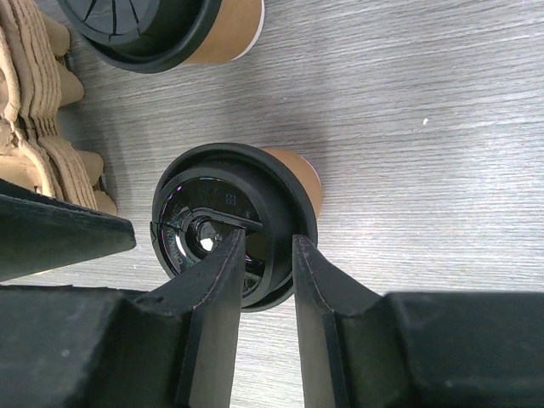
Question: How far away does the spot at pixel (154, 63) sit from the point where this was shot, in centimeters? No need to be exact.
Answer: 16

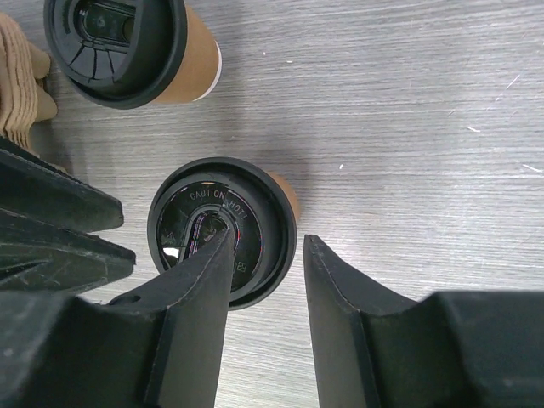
Question: How far away does the spot at pixel (360, 142) sit from the point where this was shot, in centimeters? No need to be exact.
Answer: 26

